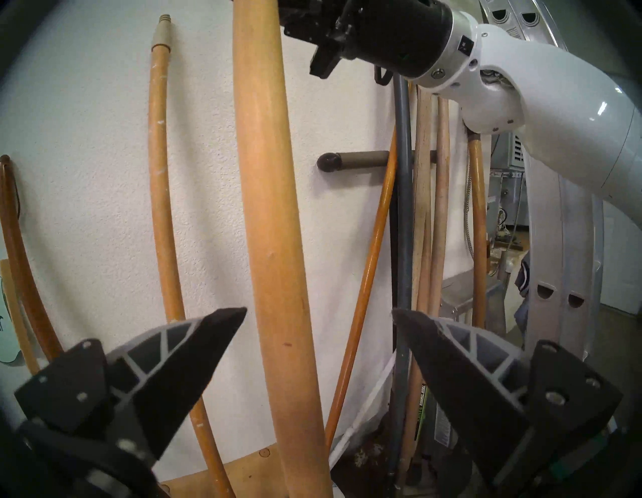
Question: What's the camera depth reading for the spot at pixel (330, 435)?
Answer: 46.2 centimeters

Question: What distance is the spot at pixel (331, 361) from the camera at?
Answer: 62.3 centimeters

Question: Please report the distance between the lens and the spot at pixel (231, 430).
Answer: 51.0 centimeters

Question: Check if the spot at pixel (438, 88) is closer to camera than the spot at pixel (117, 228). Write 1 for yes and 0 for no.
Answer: 1

